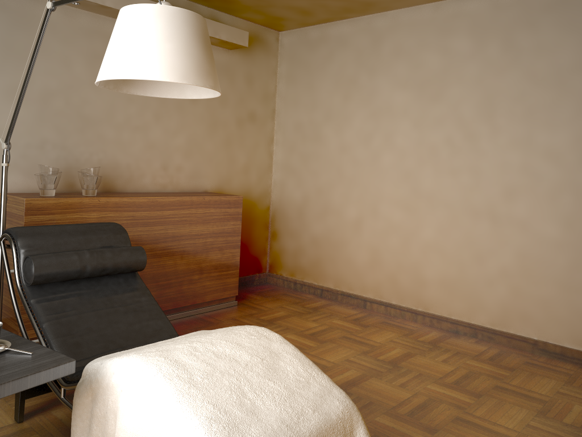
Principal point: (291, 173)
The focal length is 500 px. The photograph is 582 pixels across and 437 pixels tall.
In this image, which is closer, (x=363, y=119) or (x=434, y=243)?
(x=434, y=243)

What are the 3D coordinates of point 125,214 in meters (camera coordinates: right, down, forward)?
(-1.09, 0.27, 3.32)

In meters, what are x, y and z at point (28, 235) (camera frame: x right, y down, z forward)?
(-1.22, 0.29, 2.34)

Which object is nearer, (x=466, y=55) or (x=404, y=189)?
(x=466, y=55)

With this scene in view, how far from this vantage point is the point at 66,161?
136 inches

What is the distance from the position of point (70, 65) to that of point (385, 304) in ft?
9.76

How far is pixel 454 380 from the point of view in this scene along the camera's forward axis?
9.26ft

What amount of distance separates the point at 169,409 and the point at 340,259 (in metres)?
3.06

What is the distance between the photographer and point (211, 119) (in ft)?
14.3

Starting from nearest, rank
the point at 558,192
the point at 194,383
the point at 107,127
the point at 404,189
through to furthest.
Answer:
the point at 194,383 → the point at 558,192 → the point at 107,127 → the point at 404,189

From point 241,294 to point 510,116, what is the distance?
263 cm

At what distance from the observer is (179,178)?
415cm

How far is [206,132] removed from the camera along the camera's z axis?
4.33 meters

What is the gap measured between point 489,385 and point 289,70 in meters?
3.20

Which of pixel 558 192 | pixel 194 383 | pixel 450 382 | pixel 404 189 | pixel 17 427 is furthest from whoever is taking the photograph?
pixel 404 189

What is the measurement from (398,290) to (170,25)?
3.00 m

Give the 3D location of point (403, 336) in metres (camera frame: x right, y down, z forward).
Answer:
(0.79, 1.15, 3.55)

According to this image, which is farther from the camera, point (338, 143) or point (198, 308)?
point (338, 143)

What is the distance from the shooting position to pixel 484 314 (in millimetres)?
3553

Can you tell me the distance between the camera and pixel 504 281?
346 centimetres

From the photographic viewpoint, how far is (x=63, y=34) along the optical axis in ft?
11.1

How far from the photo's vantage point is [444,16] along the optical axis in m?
3.81

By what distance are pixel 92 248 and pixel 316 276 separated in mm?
2516
